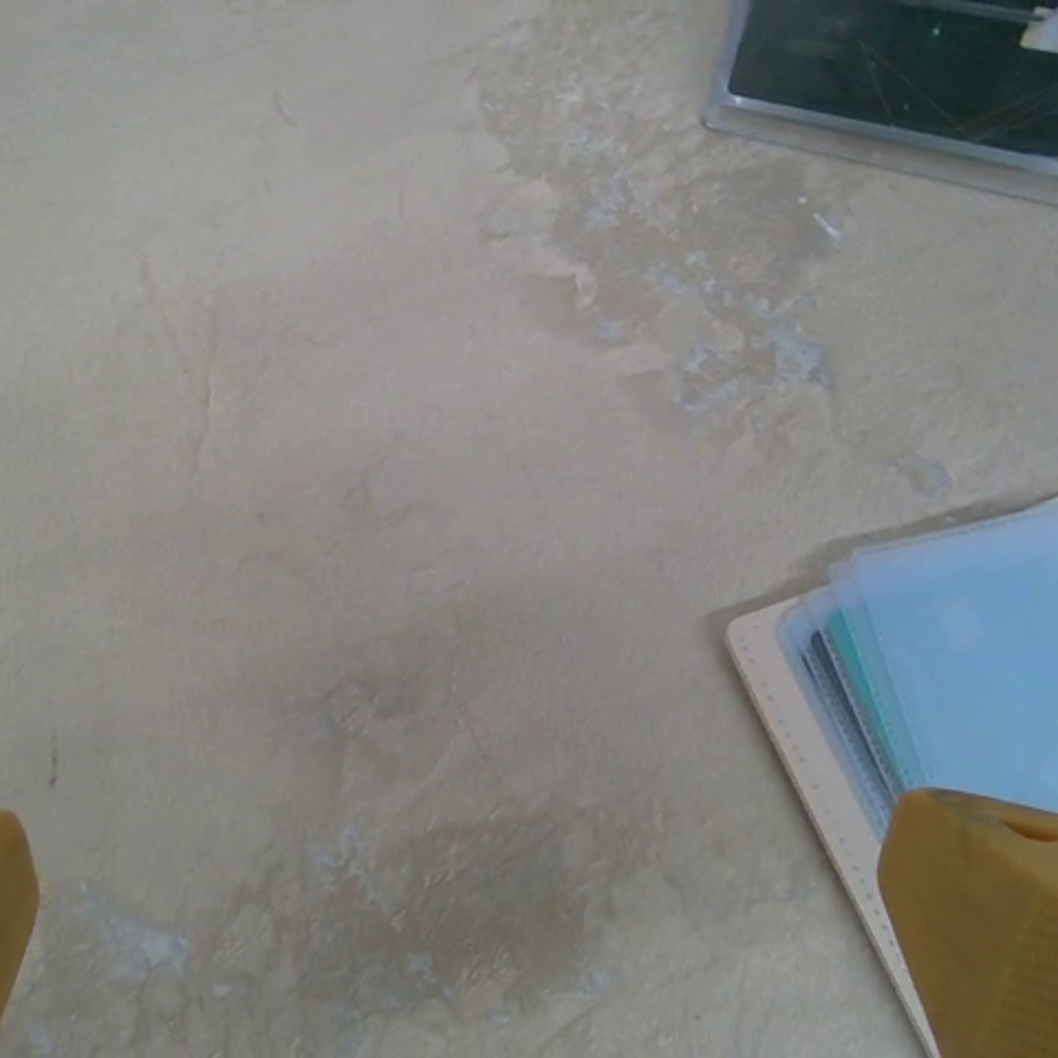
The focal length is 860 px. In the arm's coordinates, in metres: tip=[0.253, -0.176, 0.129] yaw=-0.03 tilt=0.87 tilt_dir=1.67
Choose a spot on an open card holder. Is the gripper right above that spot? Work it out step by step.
Open card holder: pixel (1023, 640)
Going straight down, the gripper lands at: (518, 866)
Error right in the image ≈ 0.117 m
Error up in the image ≈ 0.049 m
Image right, in the arm's axes = (cos(yaw), sin(yaw)) = (cos(-0.03), sin(-0.03)) = (1.000, -0.030)
Image up, in the arm's axes = (-sin(yaw), cos(yaw)) = (0.030, 1.000)
Move = error right * image right + error up * image up = 0.117 * (1.000, -0.030) + 0.049 * (0.030, 1.000) = (0.118, 0.045) m
New position = tip + move = (0.253, -0.176) + (0.118, 0.045) = (0.371, -0.131) m
Distance to move = sqrt(0.118^2 + 0.045^2) = 0.126 m
Lined up (within 0.02 m)? 0.126 >= 0.02, so no
